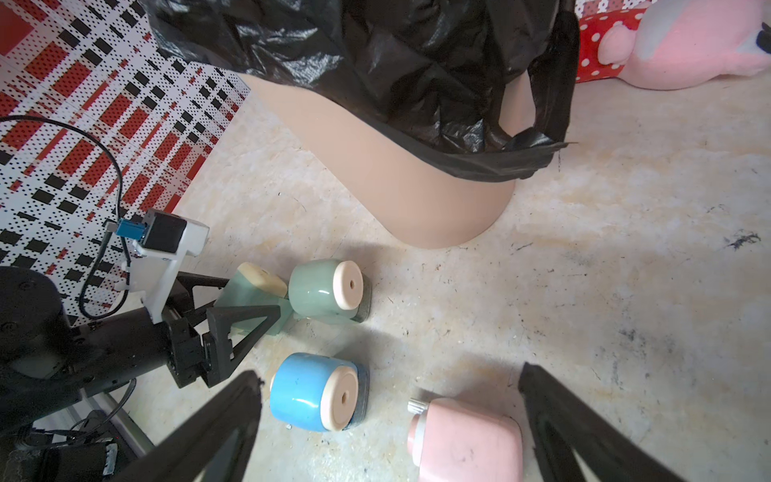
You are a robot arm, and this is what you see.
[request] How far forward, along the gripper's axis, is the black bag located at (416, 64) from the tips of the jaws?
[reply] About 8.6 cm along the axis.
[request] is the black bag located at (416, 64) left of the jaws
Reply YES or NO.
[reply] NO
[request] Horizontal and vertical move so the jaws point at the pink sharpener located at (464, 444)?
[reply] Move 5.1 cm right and 11.4 cm down to align with the pink sharpener located at (464, 444).
[request] Tool tip moves 10 cm along its heading. Still short of the pink sharpener located at (464, 444) afterwards? Reply YES or NO.
[reply] NO
